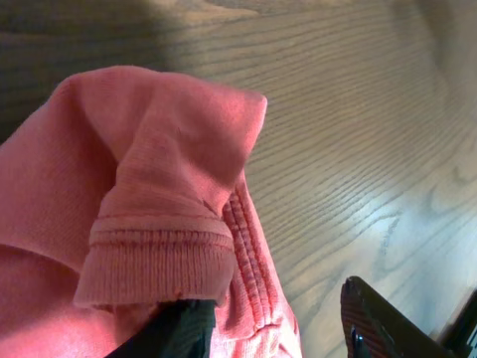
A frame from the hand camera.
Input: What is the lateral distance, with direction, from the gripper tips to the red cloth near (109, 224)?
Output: 39 mm left
